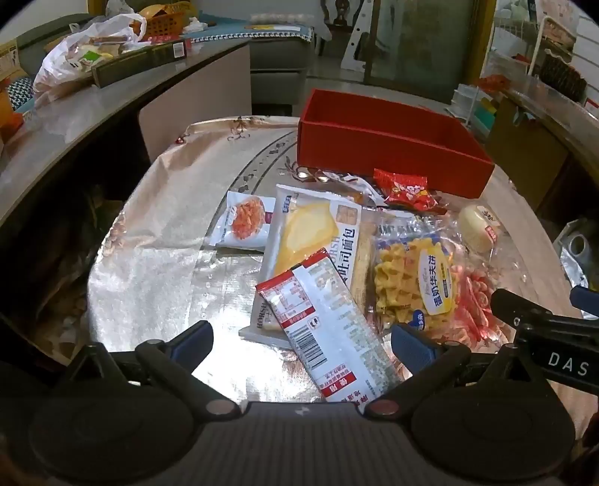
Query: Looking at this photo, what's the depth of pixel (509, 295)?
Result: about 130 mm
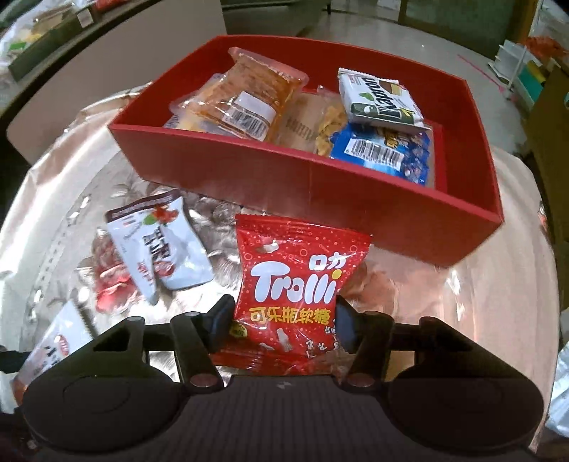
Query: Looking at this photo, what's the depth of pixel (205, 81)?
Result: about 247 mm
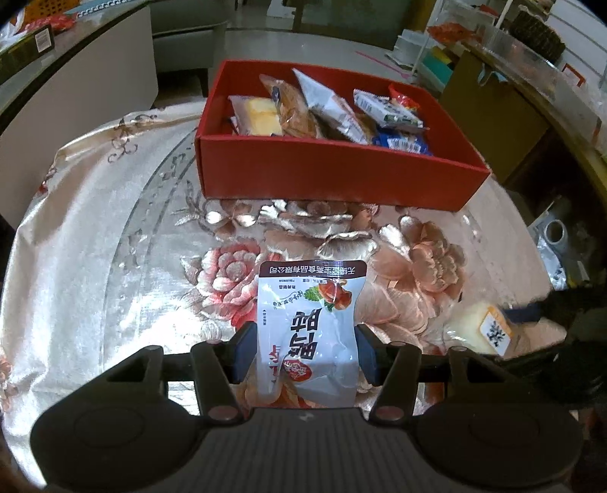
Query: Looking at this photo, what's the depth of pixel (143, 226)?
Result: about 214 mm
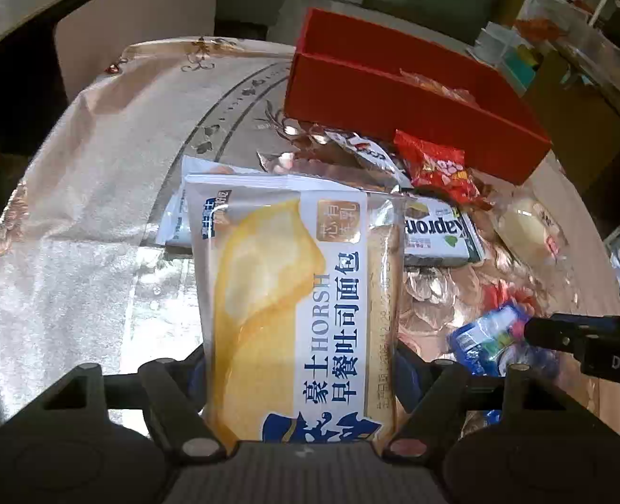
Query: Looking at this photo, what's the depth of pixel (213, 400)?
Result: about 115 mm
